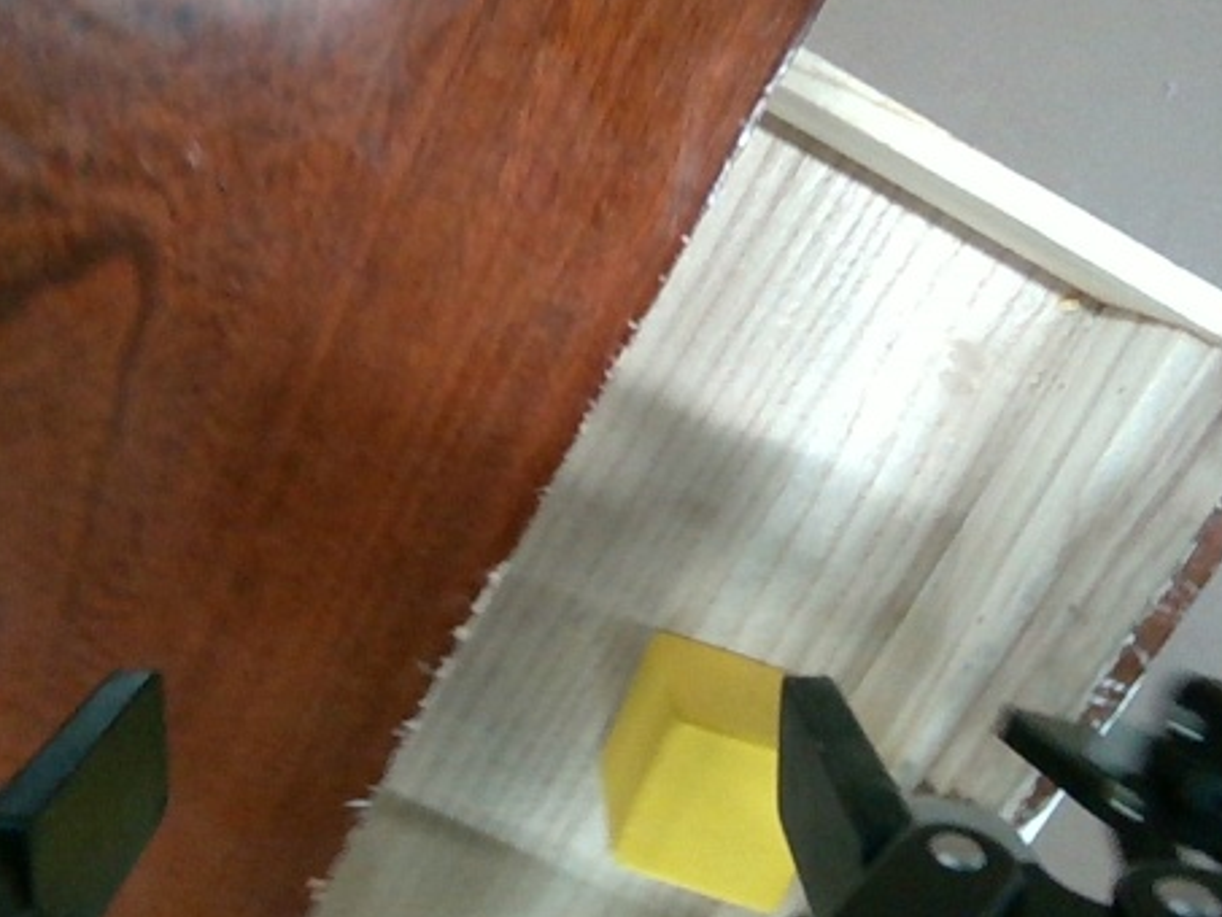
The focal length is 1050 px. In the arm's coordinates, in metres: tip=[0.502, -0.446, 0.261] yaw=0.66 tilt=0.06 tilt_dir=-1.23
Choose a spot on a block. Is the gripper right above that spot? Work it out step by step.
Block: pixel (686, 761)
Spot straight below the gripper: (494, 588)
Error right in the image: about 0.046 m
Error up in the image: about -0.068 m
Image right, in the arm's axes = (cos(yaw), sin(yaw)) = (cos(0.66), sin(0.66)) = (0.790, 0.613)
Image up, in the arm's axes = (-sin(yaw), cos(yaw)) = (-0.613, 0.790)
Move = error right * image right + error up * image up = 0.046 * (0.790, 0.613) + (-0.068) * (-0.613, 0.790) = (0.078, -0.026) m
Goal = tip + move = (0.502, -0.446) + (0.078, -0.026) = (0.580, -0.472) m
Length of the move = sqrt(0.078^2 + (-0.026)^2) = 0.082 m
Lined up (within 0.02 m)? 0.082 >= 0.02, so no
